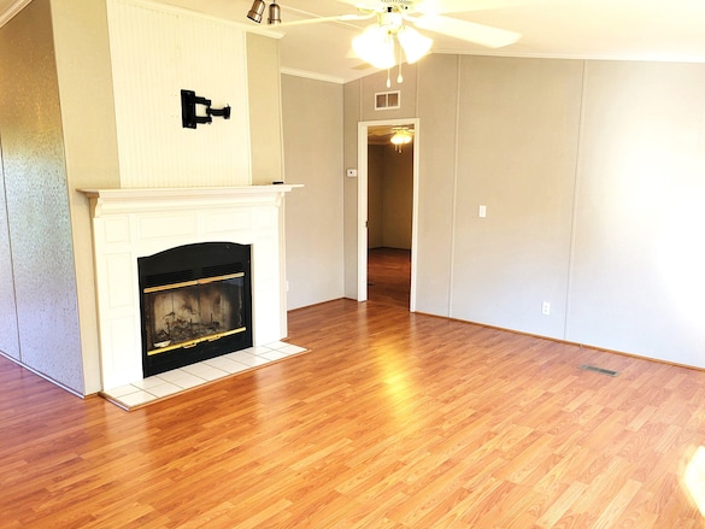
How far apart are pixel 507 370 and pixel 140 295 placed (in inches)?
116

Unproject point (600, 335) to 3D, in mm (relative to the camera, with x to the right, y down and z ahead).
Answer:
(2272, 650, 4799)

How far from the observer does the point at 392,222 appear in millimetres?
11455

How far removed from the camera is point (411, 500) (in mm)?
2570

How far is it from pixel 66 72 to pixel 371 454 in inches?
120

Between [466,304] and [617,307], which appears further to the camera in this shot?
[466,304]

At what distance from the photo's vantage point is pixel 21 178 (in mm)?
3953

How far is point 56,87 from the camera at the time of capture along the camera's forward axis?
3401 millimetres

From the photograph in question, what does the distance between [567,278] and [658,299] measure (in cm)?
77

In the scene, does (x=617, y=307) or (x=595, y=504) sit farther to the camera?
(x=617, y=307)

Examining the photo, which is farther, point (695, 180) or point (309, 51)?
point (309, 51)

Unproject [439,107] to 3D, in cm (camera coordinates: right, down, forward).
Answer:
(92, -167, 557)

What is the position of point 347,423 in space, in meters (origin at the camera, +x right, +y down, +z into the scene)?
(-0.03, 1.02, 3.37)

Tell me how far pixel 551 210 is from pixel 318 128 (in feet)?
9.21

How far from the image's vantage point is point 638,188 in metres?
4.44

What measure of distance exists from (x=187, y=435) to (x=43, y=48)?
2.66 meters

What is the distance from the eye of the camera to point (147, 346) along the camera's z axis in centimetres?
405

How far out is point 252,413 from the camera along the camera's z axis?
11.5 feet

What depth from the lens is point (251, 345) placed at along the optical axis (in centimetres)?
478

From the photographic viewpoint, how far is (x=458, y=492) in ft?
8.65

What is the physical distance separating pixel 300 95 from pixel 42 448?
14.1ft

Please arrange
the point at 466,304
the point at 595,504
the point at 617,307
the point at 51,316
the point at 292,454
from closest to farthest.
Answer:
1. the point at 595,504
2. the point at 292,454
3. the point at 51,316
4. the point at 617,307
5. the point at 466,304

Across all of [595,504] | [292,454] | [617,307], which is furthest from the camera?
[617,307]
